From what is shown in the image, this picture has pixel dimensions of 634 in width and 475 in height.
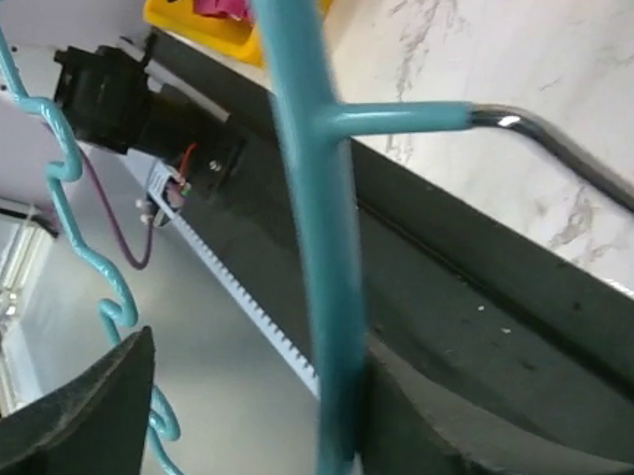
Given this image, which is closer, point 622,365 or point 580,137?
point 622,365

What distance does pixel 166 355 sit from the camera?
555 millimetres

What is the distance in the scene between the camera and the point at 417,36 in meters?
0.423

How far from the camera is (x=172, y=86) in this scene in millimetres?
668

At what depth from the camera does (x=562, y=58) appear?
341mm

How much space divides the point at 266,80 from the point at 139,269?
0.835ft

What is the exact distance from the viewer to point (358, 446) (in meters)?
0.132

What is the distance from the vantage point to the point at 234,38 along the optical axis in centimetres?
49.1

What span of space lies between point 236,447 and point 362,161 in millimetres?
248

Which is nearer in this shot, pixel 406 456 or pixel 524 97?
pixel 406 456

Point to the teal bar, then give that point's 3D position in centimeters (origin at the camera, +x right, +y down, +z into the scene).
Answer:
(296, 86), at (-0.3, -2.3, 9.0)

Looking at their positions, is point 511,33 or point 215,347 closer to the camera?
point 511,33

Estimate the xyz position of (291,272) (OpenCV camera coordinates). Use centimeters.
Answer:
(-2.0, 2.8, 45.1)

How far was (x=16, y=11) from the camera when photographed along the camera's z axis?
0.707 meters

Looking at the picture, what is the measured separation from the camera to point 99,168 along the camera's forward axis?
2.538 feet

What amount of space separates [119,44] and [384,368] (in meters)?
0.807

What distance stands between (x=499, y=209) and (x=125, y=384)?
0.279 meters

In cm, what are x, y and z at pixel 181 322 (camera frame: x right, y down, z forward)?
(-13.2, 8.3, 54.8)
